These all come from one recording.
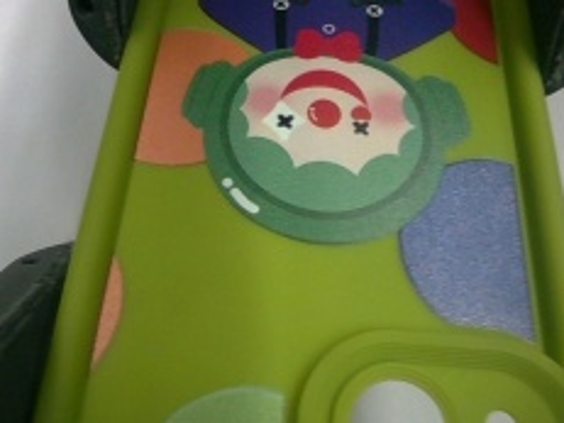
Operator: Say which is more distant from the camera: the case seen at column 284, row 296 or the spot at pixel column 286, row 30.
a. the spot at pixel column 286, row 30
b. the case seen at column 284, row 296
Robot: a
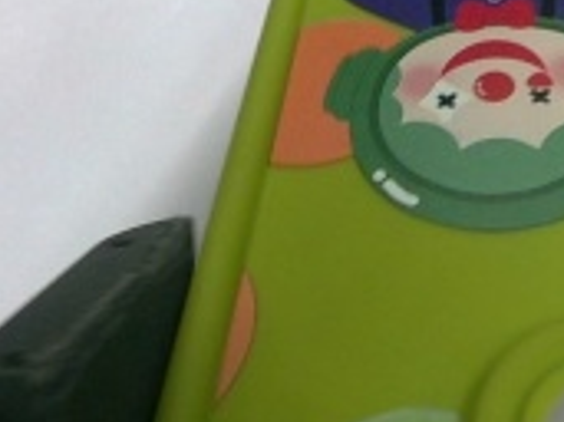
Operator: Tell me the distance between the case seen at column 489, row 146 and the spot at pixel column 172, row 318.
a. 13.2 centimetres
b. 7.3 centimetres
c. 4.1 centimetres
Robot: c
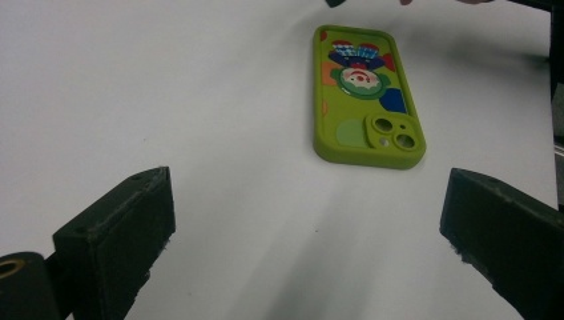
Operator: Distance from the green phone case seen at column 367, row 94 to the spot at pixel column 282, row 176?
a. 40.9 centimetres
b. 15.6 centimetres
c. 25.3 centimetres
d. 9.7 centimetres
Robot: d
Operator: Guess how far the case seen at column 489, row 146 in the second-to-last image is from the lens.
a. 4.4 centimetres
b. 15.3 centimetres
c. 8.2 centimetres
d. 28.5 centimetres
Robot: c
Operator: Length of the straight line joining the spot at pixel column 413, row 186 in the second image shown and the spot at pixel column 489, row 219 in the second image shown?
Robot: 1.0 centimetres.
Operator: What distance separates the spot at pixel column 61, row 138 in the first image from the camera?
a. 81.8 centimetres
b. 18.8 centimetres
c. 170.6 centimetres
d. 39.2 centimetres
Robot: b
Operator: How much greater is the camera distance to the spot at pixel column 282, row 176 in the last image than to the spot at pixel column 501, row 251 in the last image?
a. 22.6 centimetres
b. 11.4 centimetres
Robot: b
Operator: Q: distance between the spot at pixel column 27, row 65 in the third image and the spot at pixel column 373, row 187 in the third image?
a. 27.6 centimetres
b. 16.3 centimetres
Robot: a
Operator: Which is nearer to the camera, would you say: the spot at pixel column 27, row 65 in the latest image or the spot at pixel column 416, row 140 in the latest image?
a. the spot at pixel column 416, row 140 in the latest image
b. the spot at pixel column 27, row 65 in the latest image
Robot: a
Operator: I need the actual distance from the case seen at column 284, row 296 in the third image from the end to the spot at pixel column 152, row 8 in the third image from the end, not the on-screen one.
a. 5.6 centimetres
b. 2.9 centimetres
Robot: a
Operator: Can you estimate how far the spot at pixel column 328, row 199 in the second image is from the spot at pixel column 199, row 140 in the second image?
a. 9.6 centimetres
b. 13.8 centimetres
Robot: b
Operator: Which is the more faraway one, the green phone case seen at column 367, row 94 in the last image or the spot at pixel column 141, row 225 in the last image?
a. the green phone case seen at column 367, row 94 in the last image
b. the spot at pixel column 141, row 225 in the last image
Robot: a
